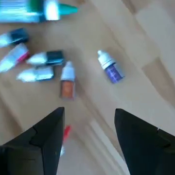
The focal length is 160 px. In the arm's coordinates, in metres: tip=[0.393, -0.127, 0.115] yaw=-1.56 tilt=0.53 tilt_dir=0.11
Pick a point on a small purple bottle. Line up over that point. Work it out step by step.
Small purple bottle: pixel (111, 69)
Spot straight below the gripper: (90, 116)
Offset right in the image ≈ 0.028 m
Offset up in the image ≈ 0.060 m
Image right, in the arm's axes = (cos(yaw), sin(yaw)) = (cos(-1.56), sin(-1.56)) = (0.011, -1.000)
Image up, in the arm's axes = (-sin(yaw), cos(yaw)) = (1.000, 0.011)
Move = offset right × image right + offset up × image up = 0.028 × (0.011, -1.000) + 0.060 × (1.000, 0.011) = (0.060, -0.027) m
Target = tip + move = (0.393, -0.127) + (0.060, -0.027) = (0.453, -0.154) m
Length of the move = √(0.060² + (-0.027)²) = 0.066 m
Lined up before the move (within 0.02 m)? 0.066 ≥ 0.02, so no
